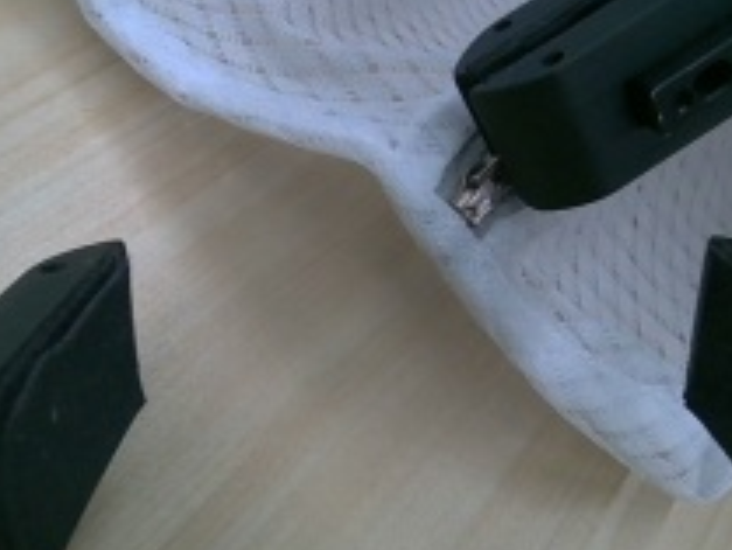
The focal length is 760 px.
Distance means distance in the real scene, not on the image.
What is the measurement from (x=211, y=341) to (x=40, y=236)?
0.121ft

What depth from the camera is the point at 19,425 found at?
68mm

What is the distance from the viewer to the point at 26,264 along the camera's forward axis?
0.134 meters

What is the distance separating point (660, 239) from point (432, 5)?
3.28 inches

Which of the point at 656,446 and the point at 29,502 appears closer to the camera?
the point at 29,502

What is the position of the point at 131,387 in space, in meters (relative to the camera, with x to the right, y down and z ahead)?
(-0.030, 0.014, 0.098)

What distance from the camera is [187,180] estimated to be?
153 millimetres

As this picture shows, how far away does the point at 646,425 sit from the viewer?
167 millimetres

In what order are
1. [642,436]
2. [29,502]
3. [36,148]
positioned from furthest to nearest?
[642,436], [36,148], [29,502]

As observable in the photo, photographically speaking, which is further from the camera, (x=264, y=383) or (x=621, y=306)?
(x=621, y=306)

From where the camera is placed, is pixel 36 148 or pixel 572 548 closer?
pixel 36 148

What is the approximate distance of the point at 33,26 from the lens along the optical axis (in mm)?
149

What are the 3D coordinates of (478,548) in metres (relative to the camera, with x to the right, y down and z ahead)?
(0.022, 0.055, 0.157)

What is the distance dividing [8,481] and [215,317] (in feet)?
0.268

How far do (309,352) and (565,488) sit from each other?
67 millimetres

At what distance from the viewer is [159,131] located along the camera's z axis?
15.4cm

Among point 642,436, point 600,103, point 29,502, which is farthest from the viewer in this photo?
point 642,436

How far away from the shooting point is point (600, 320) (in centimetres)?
18.0

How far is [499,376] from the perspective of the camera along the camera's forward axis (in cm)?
17.4

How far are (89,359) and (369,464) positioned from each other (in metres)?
0.080

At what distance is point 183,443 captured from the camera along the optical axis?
0.137 m

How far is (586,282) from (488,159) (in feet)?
0.220

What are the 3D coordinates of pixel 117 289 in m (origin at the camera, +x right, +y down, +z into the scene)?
(-0.030, 0.002, 0.092)
